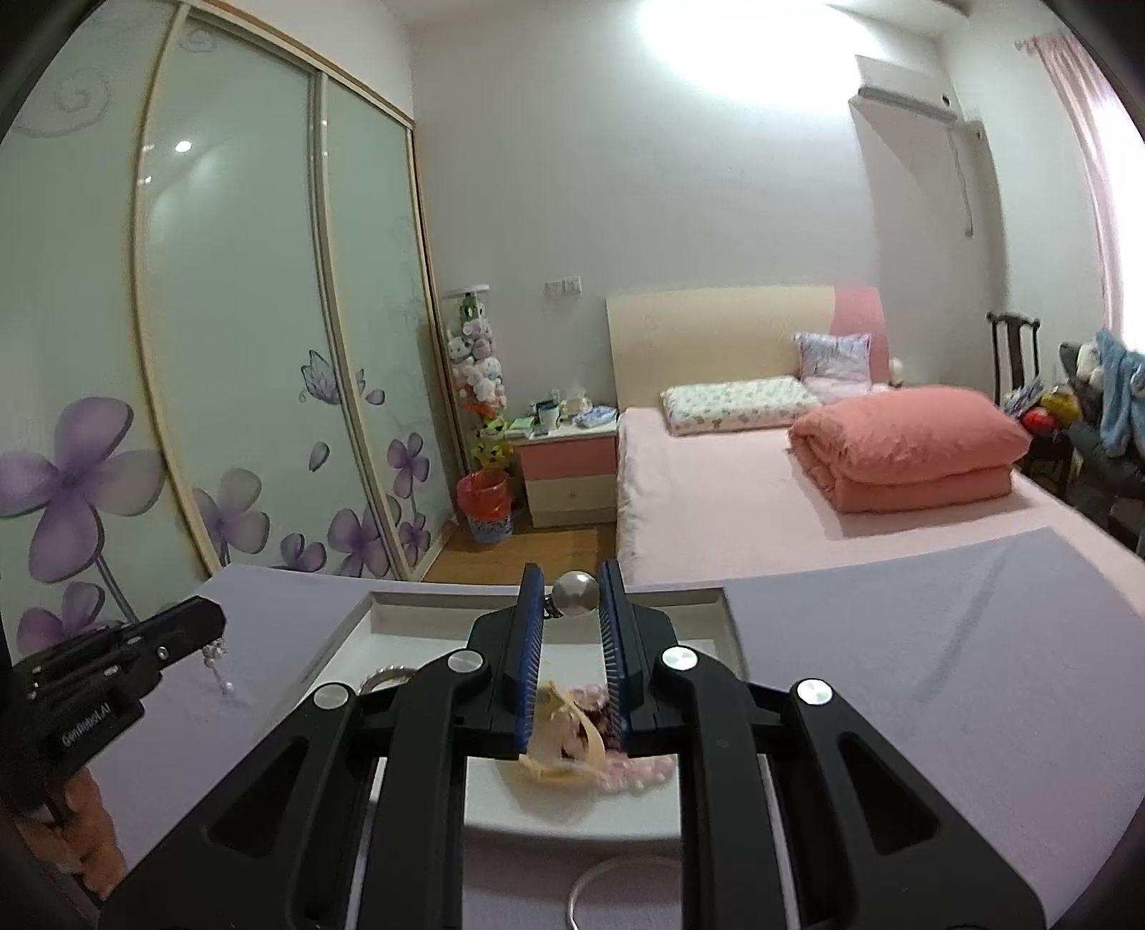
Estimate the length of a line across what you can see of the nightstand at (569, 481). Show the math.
Actual size: about 47.8 cm
Opposite edges: (565, 425), (573, 524)
Size in pixels = sqrt((573 - 565)^2 + (524 - 425)^2) = 99 px
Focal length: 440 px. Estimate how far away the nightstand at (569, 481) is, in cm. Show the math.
Distance from the camera = focal length * actual size / size in pixels = 440 * 47.8 / 99 = 212.4 cm
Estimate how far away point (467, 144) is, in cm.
185.7
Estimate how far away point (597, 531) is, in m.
2.037
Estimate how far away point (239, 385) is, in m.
0.944
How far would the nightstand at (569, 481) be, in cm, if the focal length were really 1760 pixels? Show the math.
Distance from the camera = focal length * actual size / size in pixels = 1760 * 47.8 / 99 = 849.8 cm
